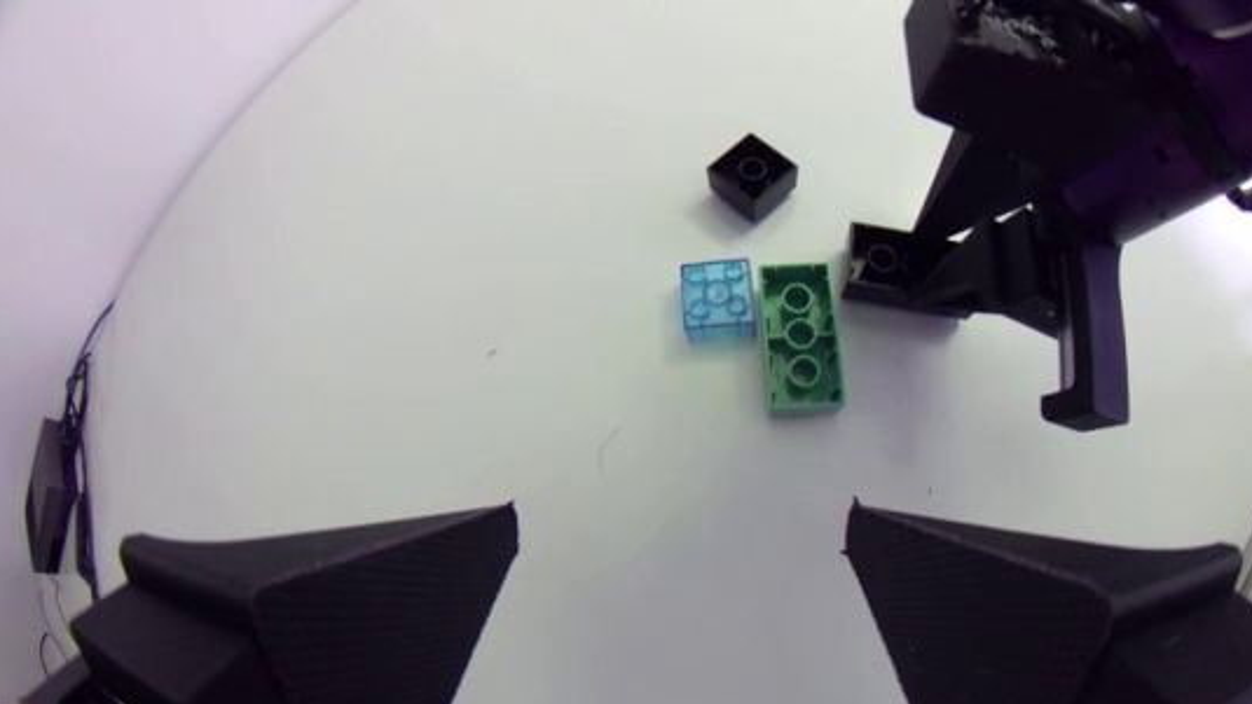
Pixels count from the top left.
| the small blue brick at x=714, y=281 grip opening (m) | 0.03 |
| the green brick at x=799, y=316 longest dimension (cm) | 6 |
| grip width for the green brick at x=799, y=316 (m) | 0.03 |
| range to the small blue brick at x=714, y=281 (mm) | 230 |
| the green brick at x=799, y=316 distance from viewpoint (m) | 0.22 |
